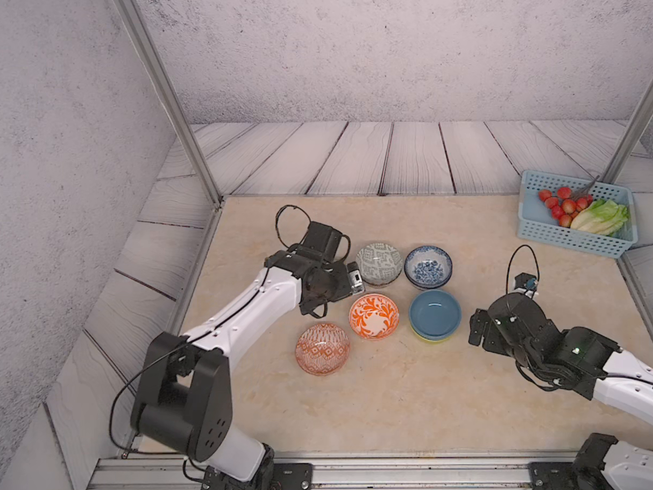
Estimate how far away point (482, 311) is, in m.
0.722
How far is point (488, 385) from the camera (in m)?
0.874
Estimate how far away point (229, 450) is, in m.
0.552
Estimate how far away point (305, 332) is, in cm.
89.5
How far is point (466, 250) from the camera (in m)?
1.106
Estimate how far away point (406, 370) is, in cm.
89.6
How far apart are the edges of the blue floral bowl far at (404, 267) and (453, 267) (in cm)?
12.2
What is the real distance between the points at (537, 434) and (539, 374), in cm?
33.4
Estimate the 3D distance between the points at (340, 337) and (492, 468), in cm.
39.5
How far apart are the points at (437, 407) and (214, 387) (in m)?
0.540
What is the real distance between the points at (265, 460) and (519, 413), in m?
0.501
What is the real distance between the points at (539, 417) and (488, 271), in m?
0.364
